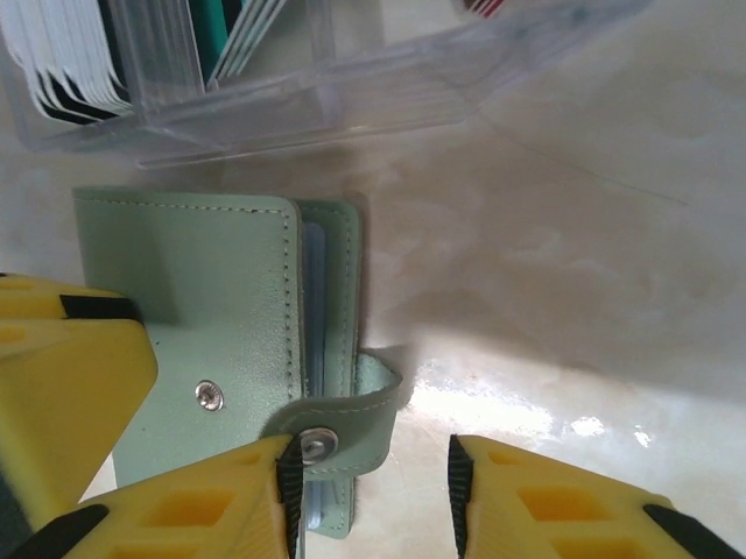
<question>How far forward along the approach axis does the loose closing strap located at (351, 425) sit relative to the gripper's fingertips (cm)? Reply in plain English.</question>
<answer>About 1.3 centimeters along the axis.</answer>
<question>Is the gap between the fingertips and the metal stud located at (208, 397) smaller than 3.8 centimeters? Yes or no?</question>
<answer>No.</answer>
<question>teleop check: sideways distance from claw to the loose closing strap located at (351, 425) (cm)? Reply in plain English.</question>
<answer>Should be 0.6 centimeters to the left.</answer>
